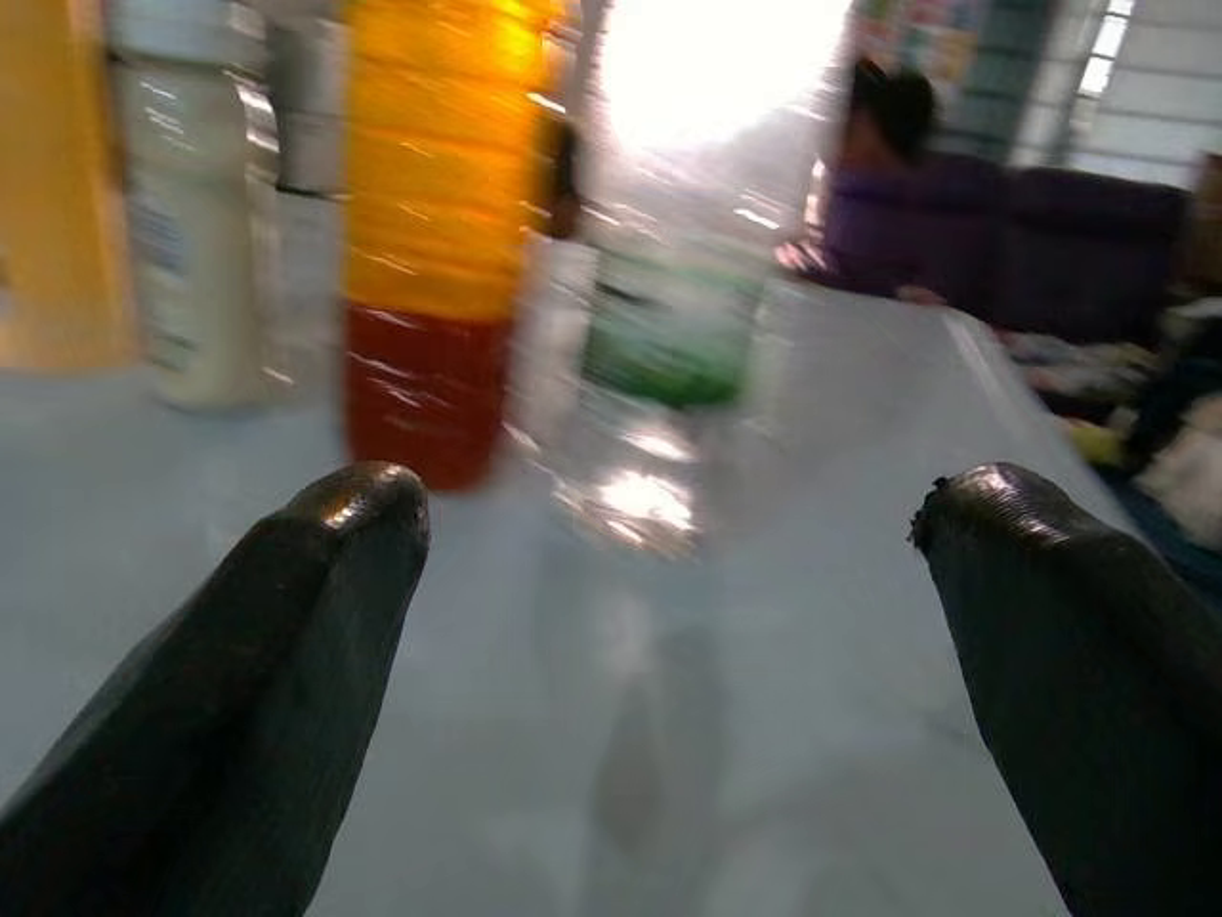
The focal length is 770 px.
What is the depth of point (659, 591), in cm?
23.0
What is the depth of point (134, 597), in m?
0.192
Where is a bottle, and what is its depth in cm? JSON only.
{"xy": [193, 100], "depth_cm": 24.0}
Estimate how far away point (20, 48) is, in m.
0.249
